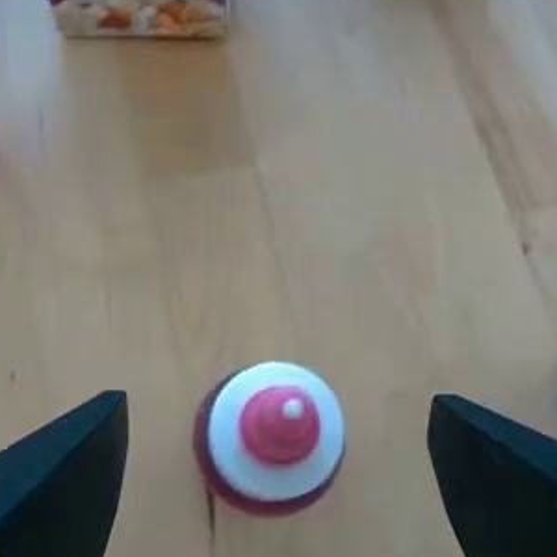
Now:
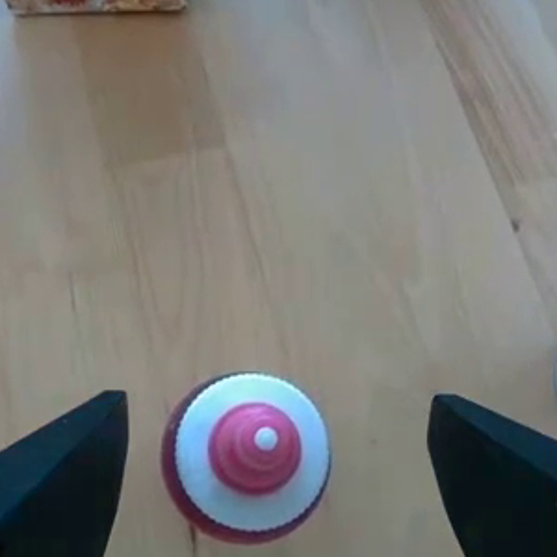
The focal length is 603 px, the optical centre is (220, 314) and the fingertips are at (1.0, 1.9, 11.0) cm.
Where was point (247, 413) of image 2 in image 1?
[276, 392]
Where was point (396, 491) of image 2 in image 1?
[403, 489]
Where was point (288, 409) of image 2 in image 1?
[311, 392]
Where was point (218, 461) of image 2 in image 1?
[247, 433]
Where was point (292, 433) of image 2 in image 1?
[314, 411]
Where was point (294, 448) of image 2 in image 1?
[315, 423]
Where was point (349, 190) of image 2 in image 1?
[369, 209]
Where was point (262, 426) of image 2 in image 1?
[290, 399]
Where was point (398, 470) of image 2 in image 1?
[404, 472]
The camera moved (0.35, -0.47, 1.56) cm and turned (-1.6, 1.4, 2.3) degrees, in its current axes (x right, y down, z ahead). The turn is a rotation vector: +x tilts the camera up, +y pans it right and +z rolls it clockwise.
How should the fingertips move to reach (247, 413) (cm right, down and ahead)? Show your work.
In image 1: (276, 392)
Lens distortion: small
Corrected for the turn = (276, 392) rotated by (1.6, -1.4, -2.3) degrees = (264, 373)
Shift in y = 373 - 413 = -40 px
Pixels from centre = 373 - 314 = 59 px
Depth = (focal length * move down - pixels from centre * move ahead) / shift = (603 * (-0.47) - 59 * 1.56) / (-40) = (-283.41 - 92.04) / (-40) = -375.45 / (-40) = 9.4 cm
Right of the camera = (x - centre x) * depth / focal length = (247 - 220) * 9.4 / 603 = 0.4 cm
Down from the camera = (y - centre y) * depth / focal length = (413 - 314) * 9.4 / 603 = 1.5 cm
From the fingertips = (right, down, depth) - fingertips = (0.4, 1.5, 9.4) - (1.0, 1.9, 11.0) = (-0.6, -0.4, -1.6) cm
If I closed now, would that point be between the fingertips? yes
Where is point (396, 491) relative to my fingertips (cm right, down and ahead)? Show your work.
In image 1: (403, 489)
Lens distortion: small
Corrected for the turn = (403, 489) rotated by (1.6, -1.4, -2.3) degrees = (392, 463)
Shift in y = 463 - 491 = -28 px
Pixels from centre = 463 - 314 = 149 px
Depth = (focal length * move down - pixels from centre * move ahead) / shift = (603 * (-0.47) - 149 * 1.56) / (-28) = (-283.41 - 232.44) / (-28) = -515.85 / (-28) = 18.4 cm
Right of the camera = (x - centre x) * depth / focal length = (396 - 220) * 18.4 / 603 = 5.4 cm
Down from the camera = (y - centre y) * depth / focal length = (491 - 314) * 18.4 / 603 = 5.4 cm
From the fingertips = (right, down, depth) - fingertips = (5.4, 5.4, 18.4) - (1.0, 1.9, 11.0) = (4.4, 3.5, 7.4) cm
If I closed now, would that point be between the fingertips? no
